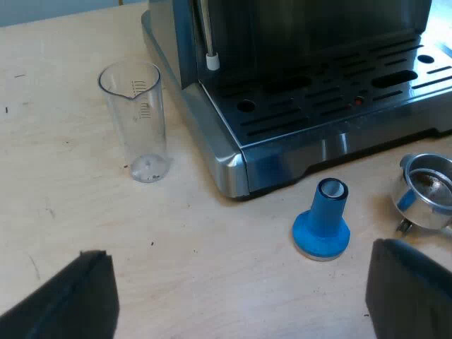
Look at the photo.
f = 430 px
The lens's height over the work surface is 13 inches.
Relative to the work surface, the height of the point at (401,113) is 2 inches.
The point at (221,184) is 1 inch above the work surface.
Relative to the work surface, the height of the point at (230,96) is 2 inches.
